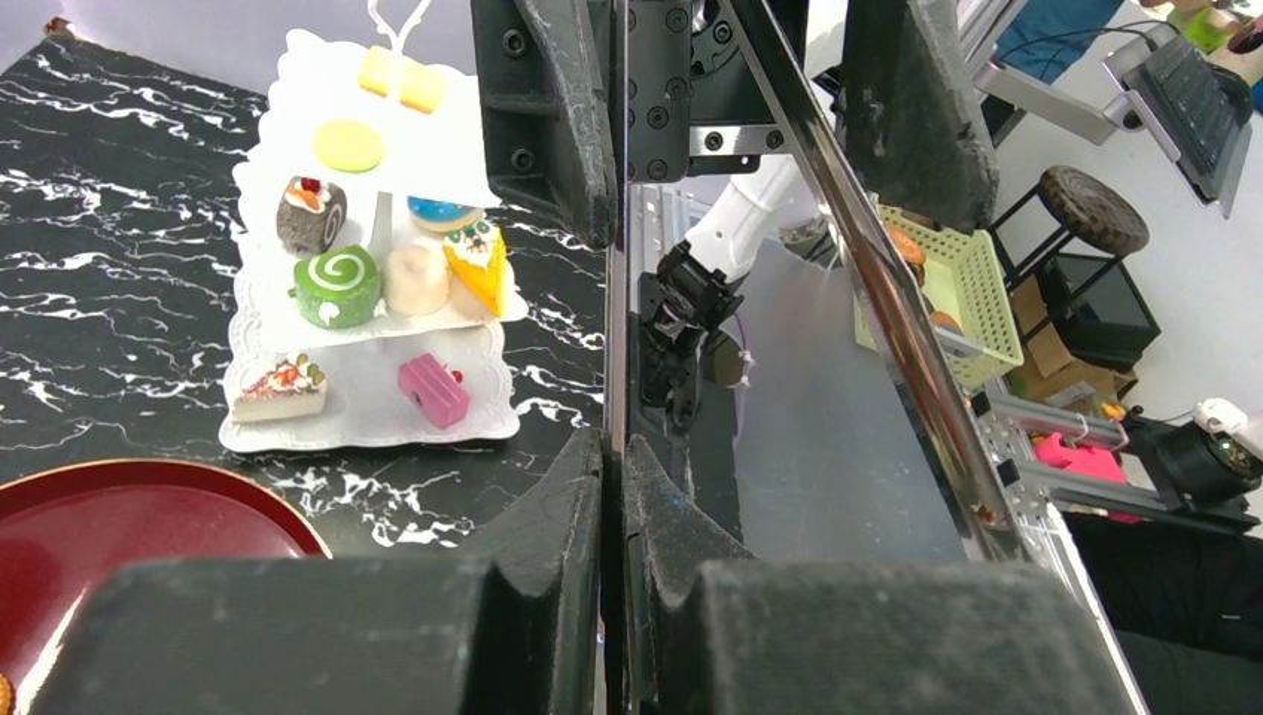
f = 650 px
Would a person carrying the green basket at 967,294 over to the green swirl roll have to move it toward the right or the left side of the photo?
Left
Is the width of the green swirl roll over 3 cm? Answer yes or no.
Yes
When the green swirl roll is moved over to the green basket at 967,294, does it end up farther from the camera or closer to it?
Farther
